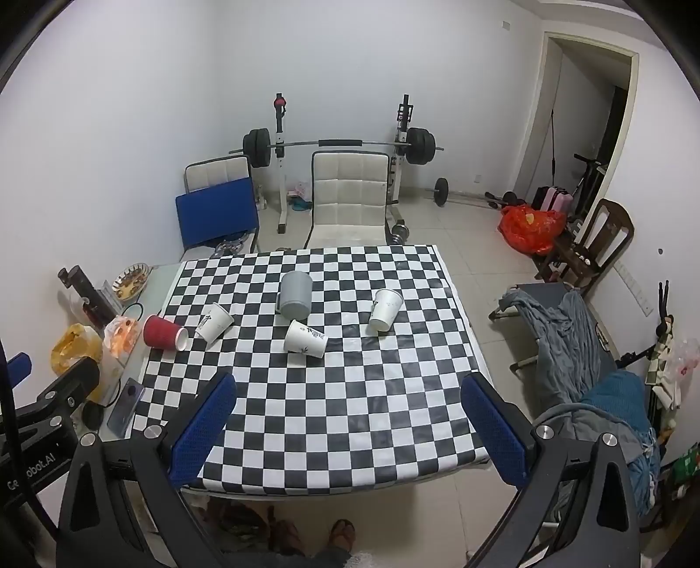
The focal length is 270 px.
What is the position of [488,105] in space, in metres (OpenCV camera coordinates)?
(1.353, -1.870, 1.876)

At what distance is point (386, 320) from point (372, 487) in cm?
38.6

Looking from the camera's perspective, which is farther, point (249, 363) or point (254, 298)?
point (254, 298)

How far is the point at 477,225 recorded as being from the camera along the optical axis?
2.394 metres

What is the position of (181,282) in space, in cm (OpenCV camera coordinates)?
(-55.0, -4.5, 76.2)

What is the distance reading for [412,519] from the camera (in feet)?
2.835

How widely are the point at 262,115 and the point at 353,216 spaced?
135.8 cm

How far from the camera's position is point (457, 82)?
171.6 centimetres

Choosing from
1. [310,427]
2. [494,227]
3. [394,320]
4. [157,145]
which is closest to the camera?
[310,427]

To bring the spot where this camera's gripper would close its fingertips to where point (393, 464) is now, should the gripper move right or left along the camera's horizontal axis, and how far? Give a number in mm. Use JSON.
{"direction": "right", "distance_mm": 87}

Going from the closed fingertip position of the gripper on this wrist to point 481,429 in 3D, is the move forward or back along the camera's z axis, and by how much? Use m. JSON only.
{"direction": "back", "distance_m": 0.040}

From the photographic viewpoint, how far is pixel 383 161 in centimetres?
125.9

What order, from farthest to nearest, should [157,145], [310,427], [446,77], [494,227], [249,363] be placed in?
[494,227]
[446,77]
[157,145]
[249,363]
[310,427]

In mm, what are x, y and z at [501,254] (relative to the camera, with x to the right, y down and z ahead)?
(1356, -375, 2114)

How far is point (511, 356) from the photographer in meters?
1.443

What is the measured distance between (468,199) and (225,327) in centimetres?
291.2

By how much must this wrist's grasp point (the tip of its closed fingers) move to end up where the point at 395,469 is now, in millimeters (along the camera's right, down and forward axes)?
(92, 310, 325)

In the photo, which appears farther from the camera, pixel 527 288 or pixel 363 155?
pixel 527 288

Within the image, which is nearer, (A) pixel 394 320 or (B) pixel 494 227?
(A) pixel 394 320

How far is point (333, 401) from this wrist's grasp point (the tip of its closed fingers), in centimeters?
46.5

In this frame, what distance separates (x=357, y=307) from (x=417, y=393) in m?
0.280

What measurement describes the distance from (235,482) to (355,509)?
787 millimetres

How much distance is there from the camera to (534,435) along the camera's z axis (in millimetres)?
64

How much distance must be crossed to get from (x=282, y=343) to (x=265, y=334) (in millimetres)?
56

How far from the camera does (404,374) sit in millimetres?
602

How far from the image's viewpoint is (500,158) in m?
2.356

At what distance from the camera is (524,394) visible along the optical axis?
1.265 m
